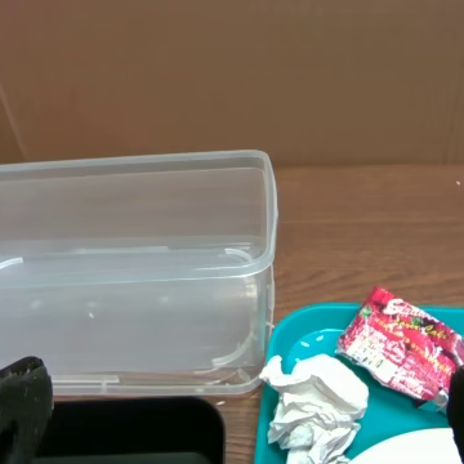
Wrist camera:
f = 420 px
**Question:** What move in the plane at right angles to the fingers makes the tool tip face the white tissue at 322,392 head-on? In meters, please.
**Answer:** 0.043 right and 0.120 down

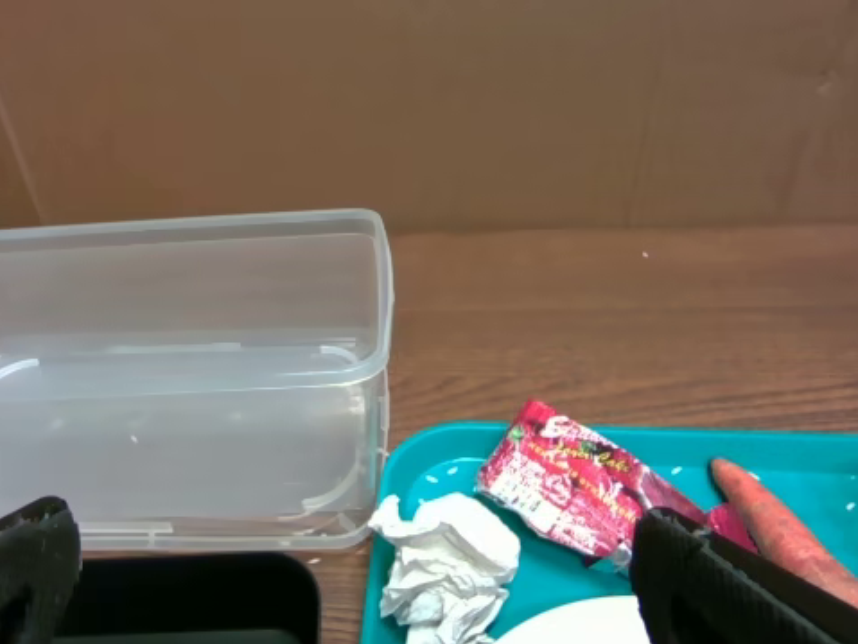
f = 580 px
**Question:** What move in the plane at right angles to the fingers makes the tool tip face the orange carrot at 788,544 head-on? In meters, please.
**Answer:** 0.187 right and 0.122 down

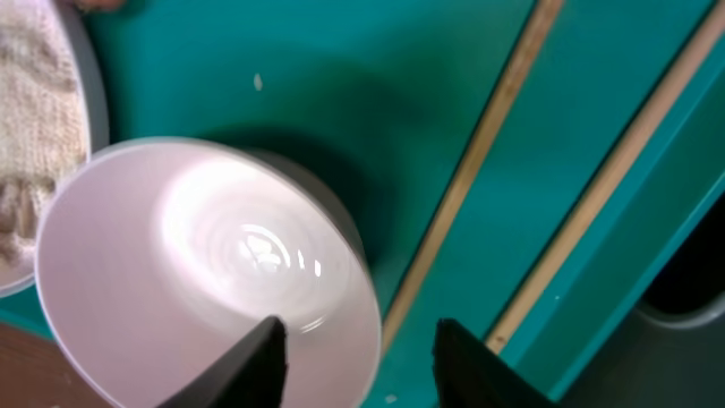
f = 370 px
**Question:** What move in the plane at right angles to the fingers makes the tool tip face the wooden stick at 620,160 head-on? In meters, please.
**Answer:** 0.096 right and 0.029 up

